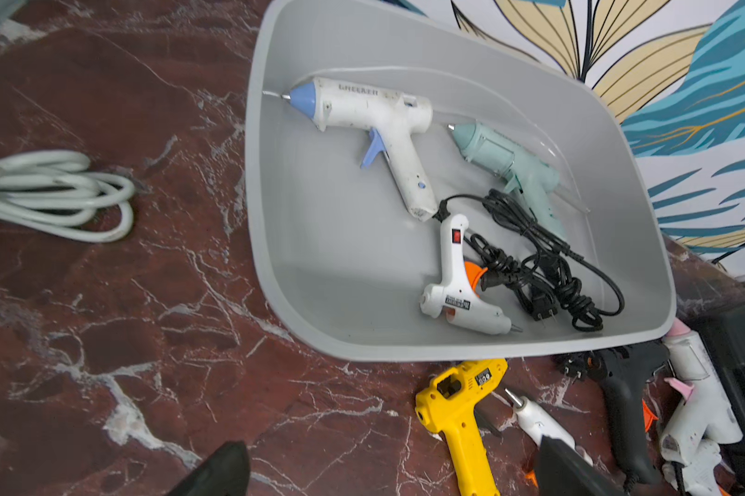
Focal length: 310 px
Measured left/right from the fingertips, the blue nozzle at (x=303, y=98) sits 89mm left.
The sideways correction needed to align the end effector with the yellow glue gun at (x=462, y=433) is 65mm right.
The up/down move of the end effector in its own frame that lines it up with the blue nozzle at (x=303, y=98) is 96mm up.
Along the tool axis, the yellow glue gun at (x=462, y=433) sits beyond the tool tip by 132mm.
